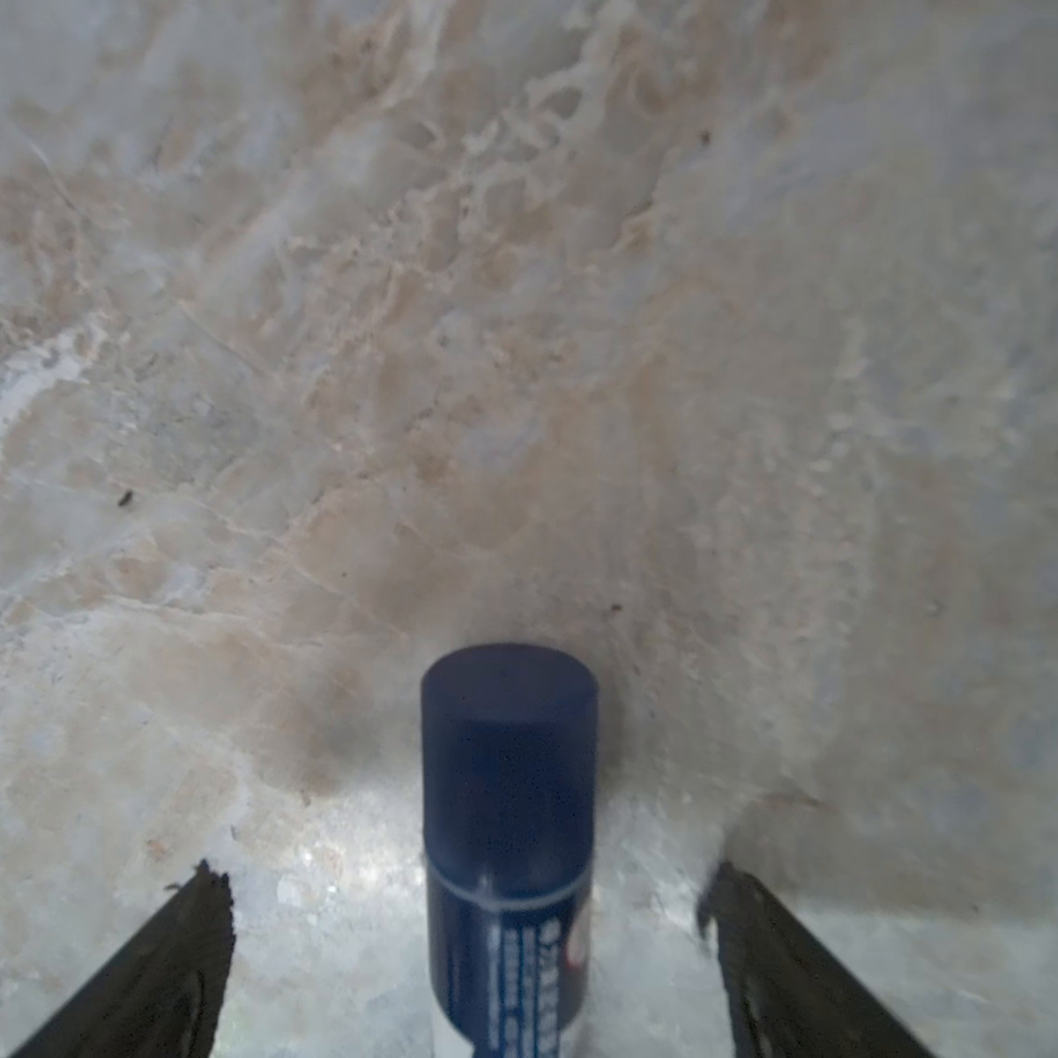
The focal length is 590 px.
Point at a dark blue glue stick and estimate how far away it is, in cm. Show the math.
Pixel: (509, 696)
Endpoints: (425, 850), (592, 850)
Size in the image = 592 - 425 = 167 px
Actual size: about 2.4 cm
Distance = focal length * actual size / size in the image = 590 * 2.4 / 167 = 8.5 cm
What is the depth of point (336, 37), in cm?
8.4
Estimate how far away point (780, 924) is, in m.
0.078
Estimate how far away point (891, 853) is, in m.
0.092
